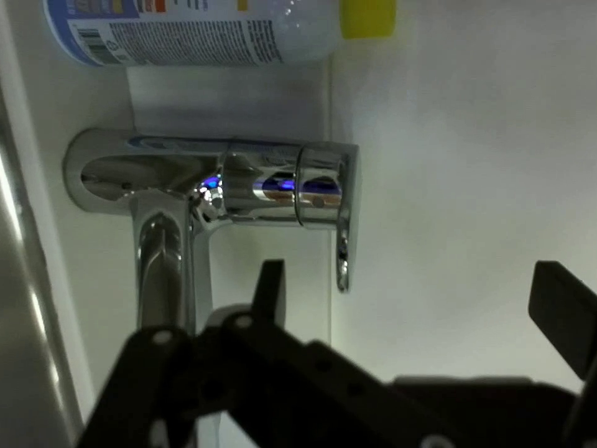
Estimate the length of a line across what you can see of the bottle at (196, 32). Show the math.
Real span ≈ 20.0 cm
Opposite edges: (53, 32), (392, 32)
Span in pixels = 392 − 53 = 339 px
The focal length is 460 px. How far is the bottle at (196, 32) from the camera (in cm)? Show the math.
Distance = focal length × real span / span in pixels = 460 × 20.0 / 339 = 27.1 cm
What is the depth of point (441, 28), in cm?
30.2
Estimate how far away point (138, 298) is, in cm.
23.9
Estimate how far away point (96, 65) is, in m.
0.299
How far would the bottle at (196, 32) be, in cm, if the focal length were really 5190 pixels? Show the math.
Distance = focal length × real span / span in pixels = 5190 × 20.0 / 339 = 306.2 cm
